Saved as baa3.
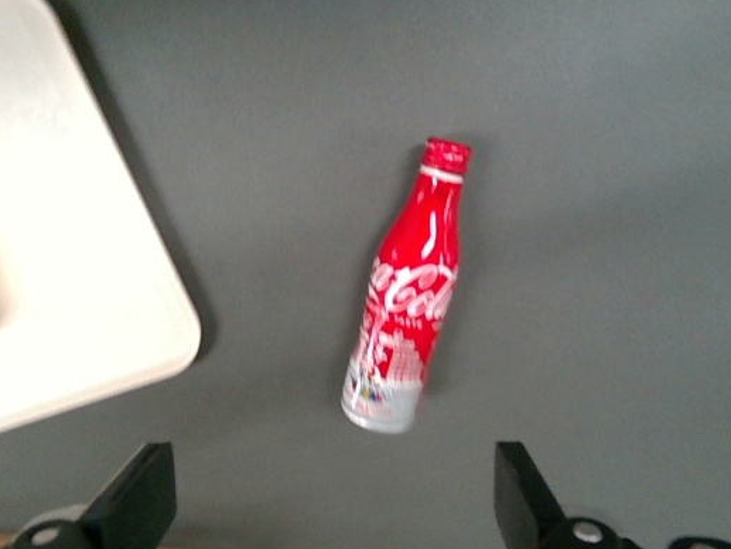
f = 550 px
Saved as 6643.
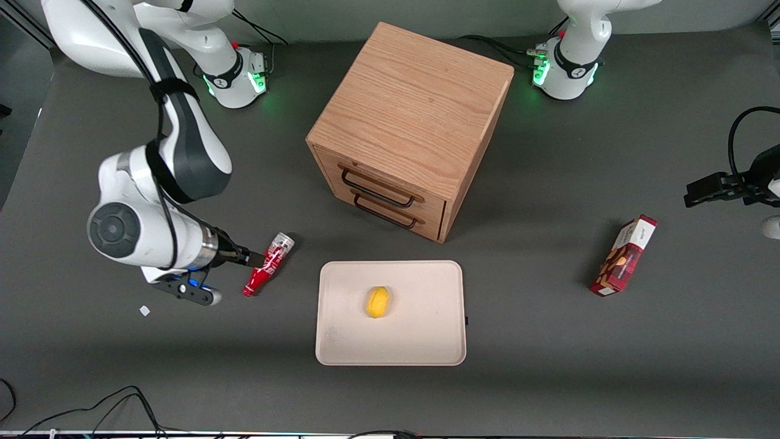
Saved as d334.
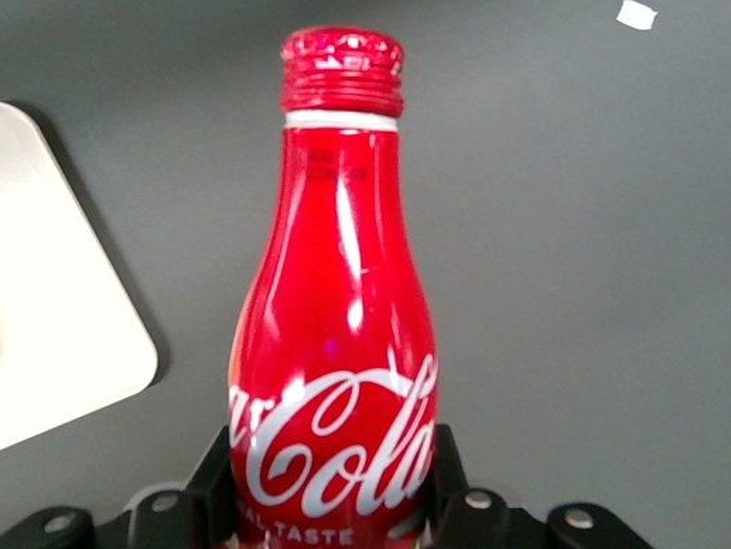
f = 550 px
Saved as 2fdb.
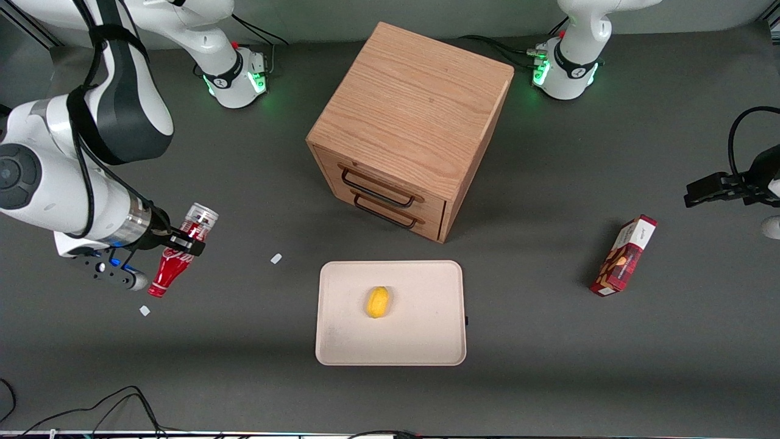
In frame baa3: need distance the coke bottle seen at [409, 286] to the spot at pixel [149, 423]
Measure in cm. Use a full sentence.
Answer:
The Euclidean distance from the coke bottle seen at [409, 286] to the spot at pixel [149, 423] measures 22.9 centimetres.
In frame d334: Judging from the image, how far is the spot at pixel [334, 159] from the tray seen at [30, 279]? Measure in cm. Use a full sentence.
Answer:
Taking depth into account, the spot at pixel [334, 159] and the tray seen at [30, 279] are 44.9 centimetres apart.
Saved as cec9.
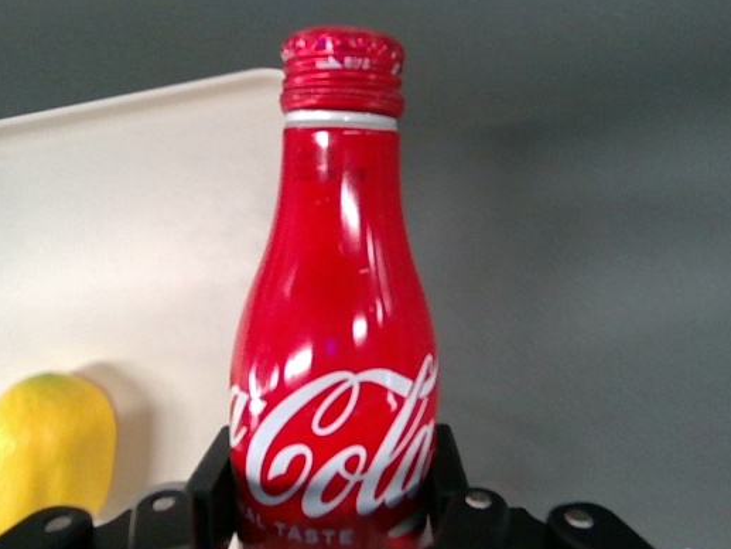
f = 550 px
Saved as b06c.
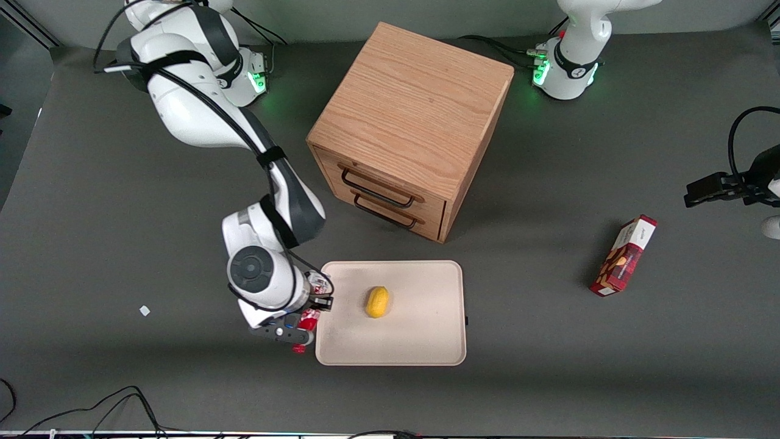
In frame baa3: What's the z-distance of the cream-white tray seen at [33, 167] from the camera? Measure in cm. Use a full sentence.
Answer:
The image puts the cream-white tray seen at [33, 167] at a depth of 34.5 centimetres.
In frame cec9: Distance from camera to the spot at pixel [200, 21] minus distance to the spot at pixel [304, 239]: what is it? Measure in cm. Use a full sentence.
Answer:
Seen from the camera, the spot at pixel [200, 21] lies further off than the spot at pixel [304, 239] by about 13.0 centimetres.
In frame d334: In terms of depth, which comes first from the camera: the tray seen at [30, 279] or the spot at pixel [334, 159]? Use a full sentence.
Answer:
Of the tray seen at [30, 279] and the spot at pixel [334, 159], the camera is closer to the spot at pixel [334, 159].
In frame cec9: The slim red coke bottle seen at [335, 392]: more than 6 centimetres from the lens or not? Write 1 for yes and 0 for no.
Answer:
1
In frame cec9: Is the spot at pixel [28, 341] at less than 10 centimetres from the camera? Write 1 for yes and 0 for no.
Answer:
0
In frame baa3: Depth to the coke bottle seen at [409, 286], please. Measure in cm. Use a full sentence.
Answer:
In camera coordinates, the coke bottle seen at [409, 286] has a depth of 31.9 centimetres.
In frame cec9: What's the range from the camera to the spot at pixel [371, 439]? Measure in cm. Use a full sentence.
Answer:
The camera sees the spot at pixel [371, 439] at a depth of 10.9 centimetres.
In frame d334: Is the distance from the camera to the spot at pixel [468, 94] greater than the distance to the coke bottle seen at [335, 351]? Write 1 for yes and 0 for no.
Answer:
1
